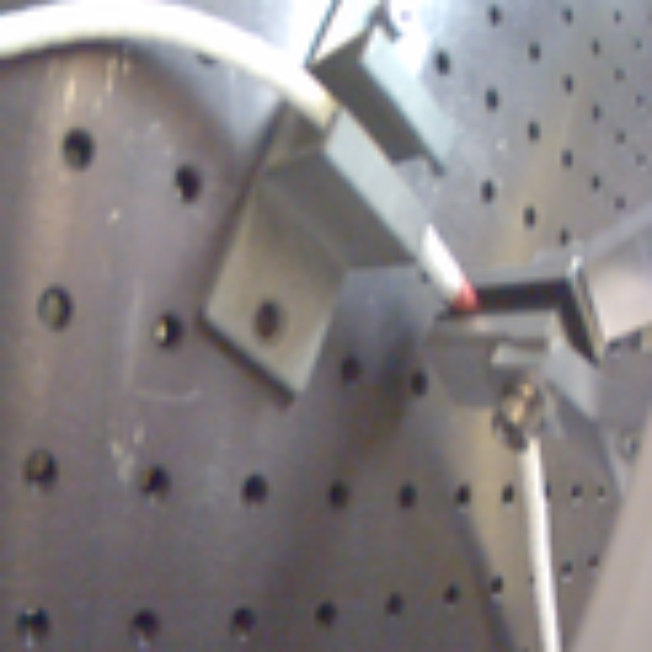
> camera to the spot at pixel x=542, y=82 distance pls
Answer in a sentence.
In this image, the depth of the spot at pixel x=542, y=82 is roughly 188 mm.
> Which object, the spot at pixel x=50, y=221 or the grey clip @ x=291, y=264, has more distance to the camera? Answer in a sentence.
In terms of distance to the camera, between the spot at pixel x=50, y=221 and the grey clip @ x=291, y=264 the larger belongs to the grey clip @ x=291, y=264.
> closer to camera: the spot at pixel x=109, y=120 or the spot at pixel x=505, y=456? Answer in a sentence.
Between the spot at pixel x=109, y=120 and the spot at pixel x=505, y=456, the one that comes first in depth is the spot at pixel x=109, y=120.
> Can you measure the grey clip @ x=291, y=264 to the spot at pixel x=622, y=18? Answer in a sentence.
distance from the grey clip @ x=291, y=264 to the spot at pixel x=622, y=18 is roughly 215 mm
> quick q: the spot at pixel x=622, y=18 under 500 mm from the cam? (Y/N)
Y
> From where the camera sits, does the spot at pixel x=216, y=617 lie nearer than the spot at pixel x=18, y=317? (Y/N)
N
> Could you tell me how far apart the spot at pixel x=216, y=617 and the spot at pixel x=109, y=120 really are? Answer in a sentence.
Between the spot at pixel x=216, y=617 and the spot at pixel x=109, y=120, the distance is 82 mm.
